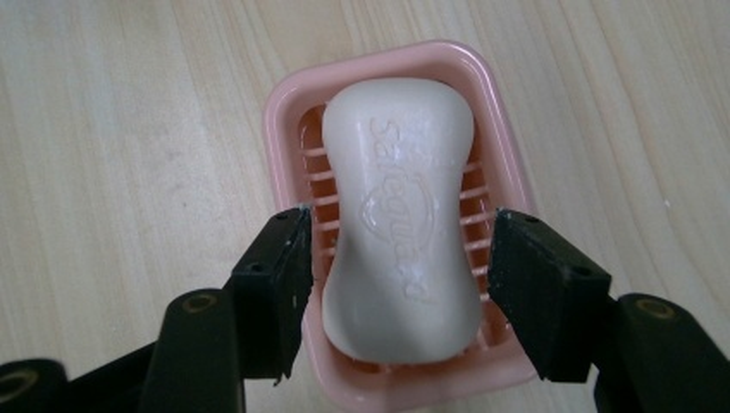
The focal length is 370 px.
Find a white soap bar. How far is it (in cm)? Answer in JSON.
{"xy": [402, 317], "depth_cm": 10.5}
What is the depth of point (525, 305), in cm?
8.1
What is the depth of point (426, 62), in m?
0.13
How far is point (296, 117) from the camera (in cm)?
13.1
